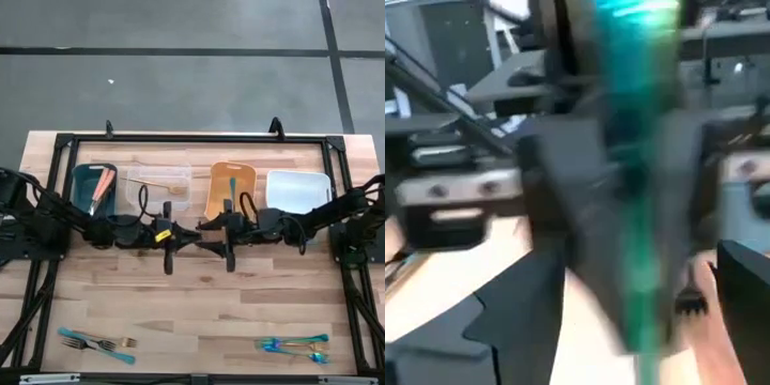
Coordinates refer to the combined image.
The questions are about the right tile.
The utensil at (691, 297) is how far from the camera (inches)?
It's about 14.0 inches away.
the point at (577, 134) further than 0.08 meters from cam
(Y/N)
Y
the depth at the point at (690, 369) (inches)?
It's about 11.7 inches away.
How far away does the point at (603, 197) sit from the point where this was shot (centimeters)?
Maybe 12.7 centimeters.
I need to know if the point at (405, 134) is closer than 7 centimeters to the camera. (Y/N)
N
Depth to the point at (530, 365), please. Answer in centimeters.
7.6 centimeters or so.
